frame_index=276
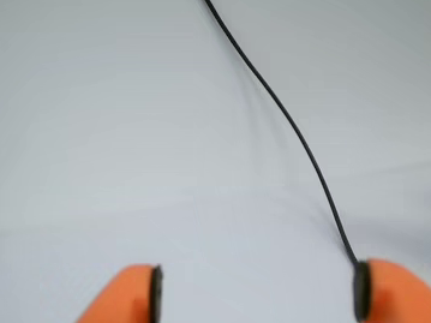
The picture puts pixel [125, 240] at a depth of 43.3 cm.
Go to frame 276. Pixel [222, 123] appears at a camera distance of 53.4 cm.
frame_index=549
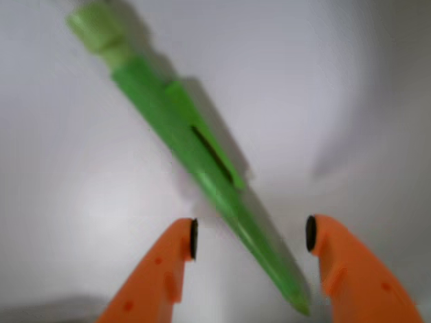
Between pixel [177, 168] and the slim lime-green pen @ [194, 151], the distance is 1.4 cm.
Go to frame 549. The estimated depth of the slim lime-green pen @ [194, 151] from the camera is 5.6 cm.
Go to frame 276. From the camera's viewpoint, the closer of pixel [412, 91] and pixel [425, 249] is pixel [425, 249].
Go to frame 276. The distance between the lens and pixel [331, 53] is 58.6 cm.
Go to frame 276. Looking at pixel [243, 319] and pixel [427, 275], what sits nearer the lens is pixel [243, 319].
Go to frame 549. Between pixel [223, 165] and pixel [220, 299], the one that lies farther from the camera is pixel [220, 299].
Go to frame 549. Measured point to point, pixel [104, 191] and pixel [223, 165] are 3.5 cm apart.
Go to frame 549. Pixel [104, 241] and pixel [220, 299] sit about 5.9 cm from each other.
